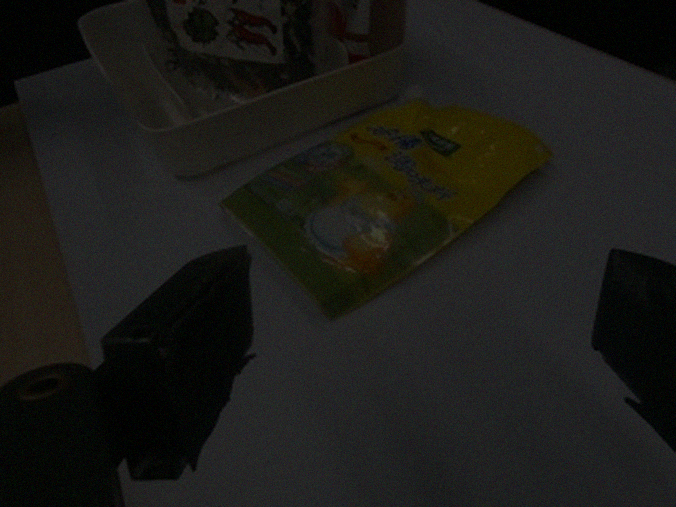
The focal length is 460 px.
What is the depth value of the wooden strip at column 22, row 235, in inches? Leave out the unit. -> 14.9
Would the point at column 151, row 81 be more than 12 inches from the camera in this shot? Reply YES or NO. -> YES.
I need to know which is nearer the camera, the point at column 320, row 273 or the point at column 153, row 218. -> point at column 320, row 273
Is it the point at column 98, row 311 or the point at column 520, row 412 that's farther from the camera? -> point at column 98, row 311
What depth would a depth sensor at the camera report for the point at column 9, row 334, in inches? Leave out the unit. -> 12.4
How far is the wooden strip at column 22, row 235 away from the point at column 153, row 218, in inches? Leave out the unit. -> 4.6
